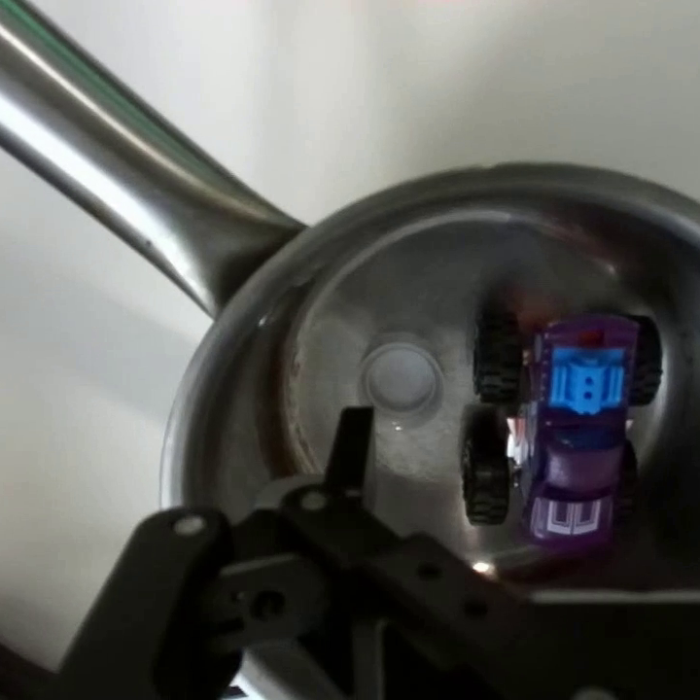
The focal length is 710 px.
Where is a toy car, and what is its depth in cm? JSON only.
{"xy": [567, 385], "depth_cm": 19.0}
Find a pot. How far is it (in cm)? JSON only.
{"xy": [342, 299], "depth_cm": 22.4}
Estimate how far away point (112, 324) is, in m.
0.225
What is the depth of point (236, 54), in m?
0.200
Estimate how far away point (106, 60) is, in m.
0.201
